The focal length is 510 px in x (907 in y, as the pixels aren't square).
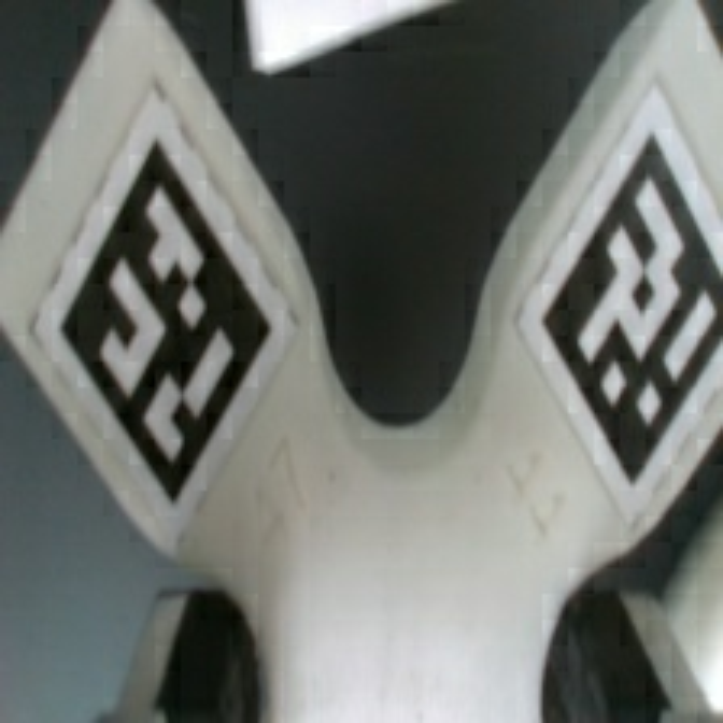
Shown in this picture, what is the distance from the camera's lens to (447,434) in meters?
0.074

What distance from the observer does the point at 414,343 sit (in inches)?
5.49

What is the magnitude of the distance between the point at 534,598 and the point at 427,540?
1.7 cm

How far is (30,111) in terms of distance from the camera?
5.01 inches

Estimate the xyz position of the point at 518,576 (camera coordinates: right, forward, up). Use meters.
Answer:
(0.022, 0.075, -0.018)

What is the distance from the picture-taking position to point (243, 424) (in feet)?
0.232

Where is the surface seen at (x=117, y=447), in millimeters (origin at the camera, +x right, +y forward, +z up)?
(-34, 70, -7)

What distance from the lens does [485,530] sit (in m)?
0.074

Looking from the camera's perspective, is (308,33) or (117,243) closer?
(117,243)

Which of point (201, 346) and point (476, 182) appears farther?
point (476, 182)

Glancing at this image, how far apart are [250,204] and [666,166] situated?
54 mm

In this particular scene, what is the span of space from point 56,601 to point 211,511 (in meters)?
0.100

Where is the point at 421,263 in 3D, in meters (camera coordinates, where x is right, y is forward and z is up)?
(0.015, 0.136, 0.014)

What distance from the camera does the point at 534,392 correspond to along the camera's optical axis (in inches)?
2.78

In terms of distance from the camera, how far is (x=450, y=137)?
132mm

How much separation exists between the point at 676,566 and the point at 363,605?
0.401 ft

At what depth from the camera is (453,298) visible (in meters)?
0.138

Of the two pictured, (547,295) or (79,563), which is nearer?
(547,295)

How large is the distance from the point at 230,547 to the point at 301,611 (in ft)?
0.038

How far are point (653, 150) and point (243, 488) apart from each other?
0.060 meters

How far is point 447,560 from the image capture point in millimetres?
75
